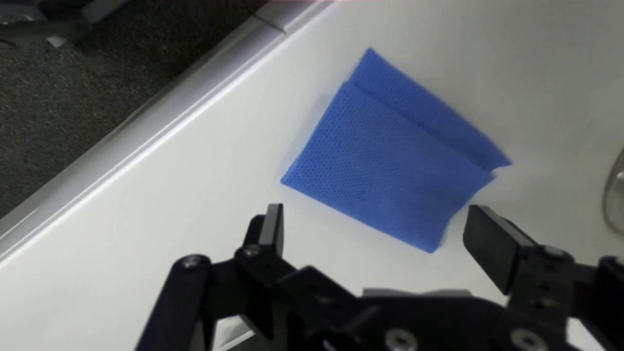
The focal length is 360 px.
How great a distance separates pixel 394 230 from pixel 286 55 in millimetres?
198

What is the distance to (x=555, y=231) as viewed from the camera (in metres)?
0.43

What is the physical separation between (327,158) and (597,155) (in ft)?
1.02

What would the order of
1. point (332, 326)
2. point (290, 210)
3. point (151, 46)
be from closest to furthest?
point (332, 326) → point (290, 210) → point (151, 46)

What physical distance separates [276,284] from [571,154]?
0.41 meters

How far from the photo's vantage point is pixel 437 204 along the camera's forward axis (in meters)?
0.36

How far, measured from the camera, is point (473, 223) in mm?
159

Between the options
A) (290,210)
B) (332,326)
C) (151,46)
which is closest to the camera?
(332,326)

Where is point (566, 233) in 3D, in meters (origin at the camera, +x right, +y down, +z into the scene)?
(0.312, 0.070, 0.439)

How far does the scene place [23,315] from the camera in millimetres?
336

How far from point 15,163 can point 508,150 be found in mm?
1483

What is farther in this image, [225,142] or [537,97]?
[537,97]

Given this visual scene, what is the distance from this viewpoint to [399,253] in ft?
1.30

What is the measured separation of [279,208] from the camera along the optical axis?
153mm

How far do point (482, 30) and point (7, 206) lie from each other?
1591 mm

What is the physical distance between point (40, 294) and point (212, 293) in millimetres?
323

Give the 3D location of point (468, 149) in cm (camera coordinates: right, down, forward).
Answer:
(15.1, -2.6, 34.6)

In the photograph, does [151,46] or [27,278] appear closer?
[27,278]

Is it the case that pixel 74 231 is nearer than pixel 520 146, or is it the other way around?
pixel 74 231

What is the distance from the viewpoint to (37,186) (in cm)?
126.5

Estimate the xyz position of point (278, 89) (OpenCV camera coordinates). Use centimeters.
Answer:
(-2.8, -7.1, 29.0)

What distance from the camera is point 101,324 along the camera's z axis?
1.172 ft

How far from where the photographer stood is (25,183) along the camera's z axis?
1253 millimetres
